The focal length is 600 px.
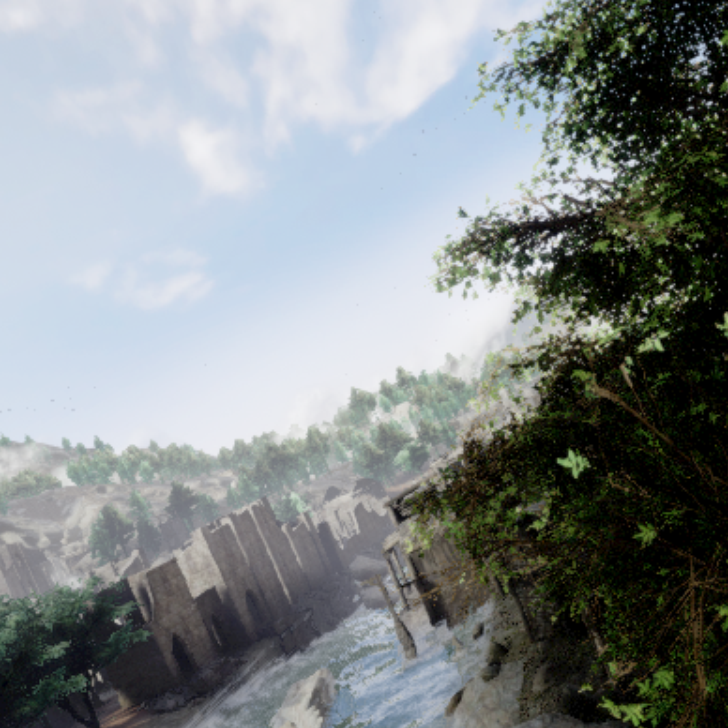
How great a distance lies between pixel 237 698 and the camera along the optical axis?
45.8 metres

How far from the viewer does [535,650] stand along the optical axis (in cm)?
2577

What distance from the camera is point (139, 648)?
5069 centimetres

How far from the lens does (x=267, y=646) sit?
5771 centimetres

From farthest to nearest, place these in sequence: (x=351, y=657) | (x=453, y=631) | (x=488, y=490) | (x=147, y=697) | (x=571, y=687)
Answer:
(x=147, y=697) → (x=351, y=657) → (x=453, y=631) → (x=571, y=687) → (x=488, y=490)

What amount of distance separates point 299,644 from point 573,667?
40.0 m

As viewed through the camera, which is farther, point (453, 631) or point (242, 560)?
point (242, 560)

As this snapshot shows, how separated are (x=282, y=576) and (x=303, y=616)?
5566mm

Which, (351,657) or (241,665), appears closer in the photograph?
(351,657)

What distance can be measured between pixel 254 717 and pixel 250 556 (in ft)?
83.0

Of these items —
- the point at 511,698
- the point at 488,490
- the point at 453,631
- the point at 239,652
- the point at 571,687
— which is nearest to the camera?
the point at 488,490

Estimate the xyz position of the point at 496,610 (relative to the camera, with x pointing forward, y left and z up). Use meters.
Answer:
(37.00, -8.69, -16.26)

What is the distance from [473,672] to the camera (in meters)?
29.3

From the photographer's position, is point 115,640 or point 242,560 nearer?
point 115,640

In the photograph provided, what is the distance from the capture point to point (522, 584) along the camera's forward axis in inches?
1061

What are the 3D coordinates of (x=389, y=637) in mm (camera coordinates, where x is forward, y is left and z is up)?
(46151, -2154, -22104)

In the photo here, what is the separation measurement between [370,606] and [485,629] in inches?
1074

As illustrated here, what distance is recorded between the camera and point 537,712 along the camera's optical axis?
20.5 meters

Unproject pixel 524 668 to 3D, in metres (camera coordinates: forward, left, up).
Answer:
(25.01, -7.20, -13.74)

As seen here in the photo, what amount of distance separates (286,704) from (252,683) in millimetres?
12671

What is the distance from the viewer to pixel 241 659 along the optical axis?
55.5 meters

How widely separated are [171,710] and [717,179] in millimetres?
54270

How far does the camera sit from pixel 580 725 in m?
15.5
